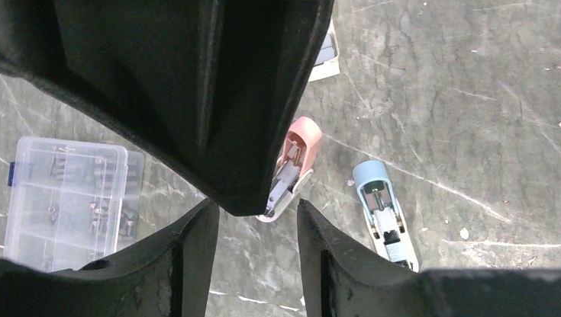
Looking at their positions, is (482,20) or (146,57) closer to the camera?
(146,57)

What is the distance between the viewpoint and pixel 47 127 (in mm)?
387

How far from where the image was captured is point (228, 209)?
11.5cm

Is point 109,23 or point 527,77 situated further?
point 527,77

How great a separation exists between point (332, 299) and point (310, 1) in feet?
0.230

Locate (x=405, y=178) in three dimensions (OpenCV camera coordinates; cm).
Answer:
(10.2, 1.7, 27.2)

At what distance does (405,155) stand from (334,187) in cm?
6.4

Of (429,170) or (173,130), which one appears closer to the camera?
(173,130)

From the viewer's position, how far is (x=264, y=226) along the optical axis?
0.302m

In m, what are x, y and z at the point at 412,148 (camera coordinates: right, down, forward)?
(0.108, -0.008, 0.273)

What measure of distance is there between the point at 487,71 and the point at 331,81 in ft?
0.398

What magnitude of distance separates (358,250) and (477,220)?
213mm

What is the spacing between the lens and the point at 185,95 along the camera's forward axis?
3.36 inches

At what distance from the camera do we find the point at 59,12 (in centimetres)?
6.7

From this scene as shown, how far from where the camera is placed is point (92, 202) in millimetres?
314

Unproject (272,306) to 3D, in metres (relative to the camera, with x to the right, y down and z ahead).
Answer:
(-0.008, 0.135, 0.295)

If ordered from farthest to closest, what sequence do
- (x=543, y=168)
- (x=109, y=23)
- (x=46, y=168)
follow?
(x=46, y=168)
(x=543, y=168)
(x=109, y=23)

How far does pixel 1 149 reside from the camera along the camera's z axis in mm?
407

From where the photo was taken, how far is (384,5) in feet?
0.945

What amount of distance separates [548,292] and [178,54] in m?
0.079

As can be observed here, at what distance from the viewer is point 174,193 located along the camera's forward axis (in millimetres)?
331

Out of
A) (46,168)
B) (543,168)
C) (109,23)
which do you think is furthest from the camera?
(46,168)
